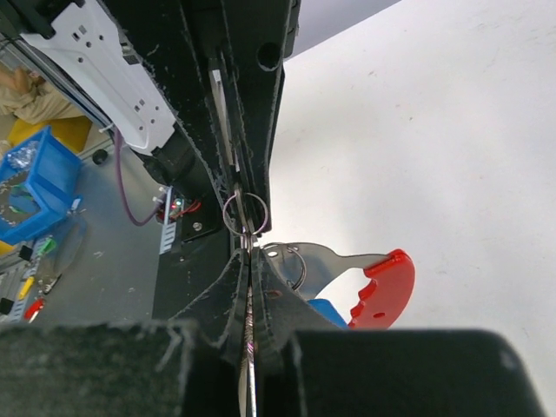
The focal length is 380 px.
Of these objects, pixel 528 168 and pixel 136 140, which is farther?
pixel 136 140

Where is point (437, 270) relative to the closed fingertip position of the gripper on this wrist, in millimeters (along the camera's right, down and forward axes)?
(173, 45, 244)

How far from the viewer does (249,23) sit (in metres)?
0.110

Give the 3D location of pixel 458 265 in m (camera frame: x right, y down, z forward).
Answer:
(0.180, 0.057, 0.387)

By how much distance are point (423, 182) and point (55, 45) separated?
0.439 meters

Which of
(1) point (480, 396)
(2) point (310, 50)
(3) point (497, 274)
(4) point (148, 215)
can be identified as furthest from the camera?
(2) point (310, 50)

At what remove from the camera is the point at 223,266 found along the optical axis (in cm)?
51.8

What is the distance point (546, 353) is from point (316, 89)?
48.9cm

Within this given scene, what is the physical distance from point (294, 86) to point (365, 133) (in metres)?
0.204

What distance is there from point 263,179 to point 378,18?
0.652m

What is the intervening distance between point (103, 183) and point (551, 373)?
0.807 m

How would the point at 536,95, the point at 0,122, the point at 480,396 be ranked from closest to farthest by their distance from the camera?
the point at 480,396, the point at 536,95, the point at 0,122

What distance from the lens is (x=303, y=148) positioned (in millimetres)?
583

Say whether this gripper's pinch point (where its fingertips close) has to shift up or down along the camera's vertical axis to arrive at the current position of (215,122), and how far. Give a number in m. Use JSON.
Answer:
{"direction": "up", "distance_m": 0.049}

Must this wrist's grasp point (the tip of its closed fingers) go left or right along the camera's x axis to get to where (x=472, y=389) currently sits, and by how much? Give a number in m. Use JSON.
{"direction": "right", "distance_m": 0.026}

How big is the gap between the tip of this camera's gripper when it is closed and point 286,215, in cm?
37.5

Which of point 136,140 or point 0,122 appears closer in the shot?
point 136,140

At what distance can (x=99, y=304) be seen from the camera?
1.957 ft

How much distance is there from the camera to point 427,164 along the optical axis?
0.469 metres

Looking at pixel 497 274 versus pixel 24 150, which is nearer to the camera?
pixel 497 274

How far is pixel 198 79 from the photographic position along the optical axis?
0.392 ft

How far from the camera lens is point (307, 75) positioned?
689 mm

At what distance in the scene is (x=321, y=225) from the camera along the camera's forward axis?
48.8cm

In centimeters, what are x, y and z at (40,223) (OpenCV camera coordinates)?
(-51.2, 3.3, 77.2)

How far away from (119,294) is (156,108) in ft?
0.983

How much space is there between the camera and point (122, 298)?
0.580m

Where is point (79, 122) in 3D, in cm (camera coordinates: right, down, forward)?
(-144.8, -63.1, 264.0)
